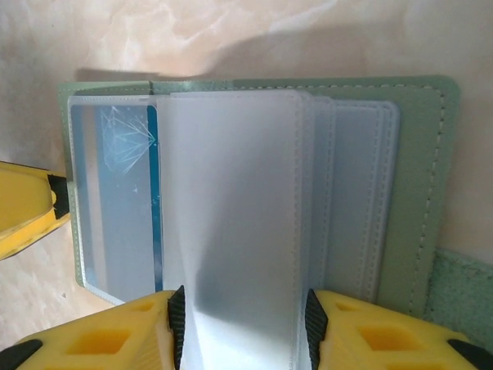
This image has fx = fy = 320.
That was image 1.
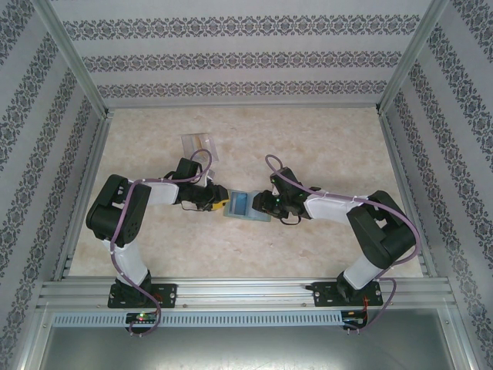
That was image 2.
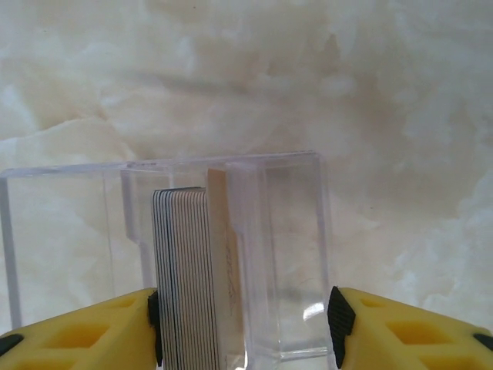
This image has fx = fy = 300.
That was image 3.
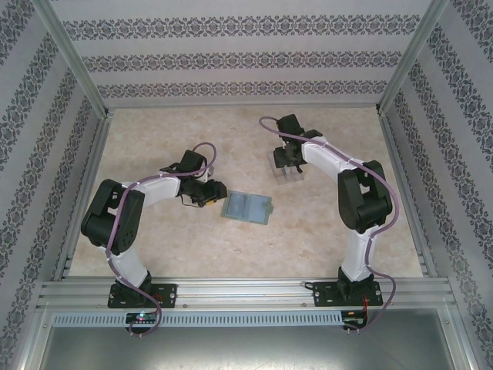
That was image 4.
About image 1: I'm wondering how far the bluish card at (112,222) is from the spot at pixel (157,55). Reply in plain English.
Just about 7.2 centimeters.

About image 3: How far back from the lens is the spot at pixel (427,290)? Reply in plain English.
About 16.4 centimeters from the camera.

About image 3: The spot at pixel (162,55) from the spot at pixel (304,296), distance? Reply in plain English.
About 14.3 centimeters, straight-line.

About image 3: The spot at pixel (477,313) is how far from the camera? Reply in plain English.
Its depth is about 16.6 centimeters.

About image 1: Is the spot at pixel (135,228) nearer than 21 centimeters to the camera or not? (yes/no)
Yes.

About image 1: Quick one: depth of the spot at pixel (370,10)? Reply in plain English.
Looks like 8.0 centimeters.

